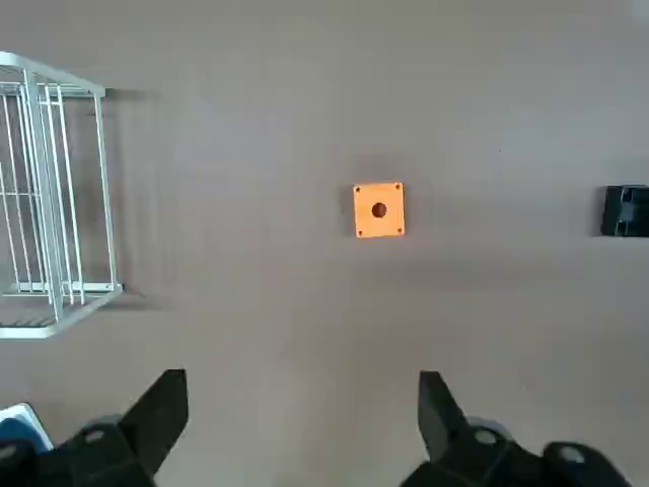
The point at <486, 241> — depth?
62.0 cm.
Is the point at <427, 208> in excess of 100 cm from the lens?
No.
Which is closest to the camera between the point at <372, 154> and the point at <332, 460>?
The point at <372, 154>.
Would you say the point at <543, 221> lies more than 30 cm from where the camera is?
Yes.
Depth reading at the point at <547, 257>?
62.4 cm.
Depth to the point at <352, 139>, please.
59.1 cm.
